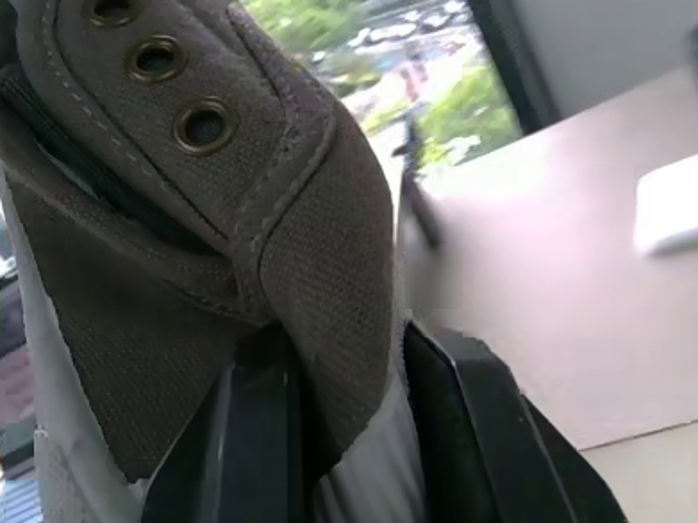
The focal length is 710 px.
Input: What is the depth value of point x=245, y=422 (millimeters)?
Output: 67 millimeters
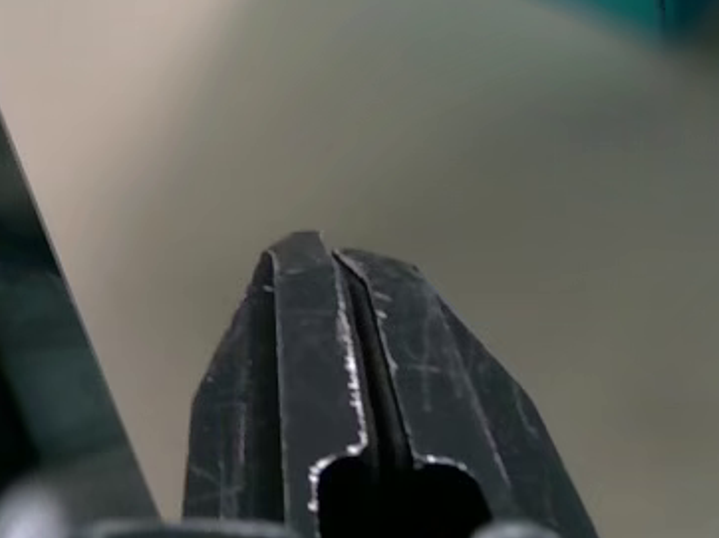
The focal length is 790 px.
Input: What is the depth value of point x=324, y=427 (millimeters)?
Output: 63 millimeters
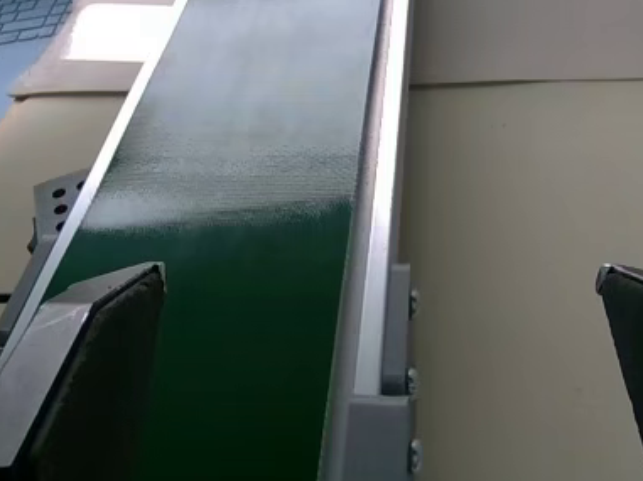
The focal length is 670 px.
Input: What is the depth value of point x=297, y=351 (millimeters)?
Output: 148 millimeters
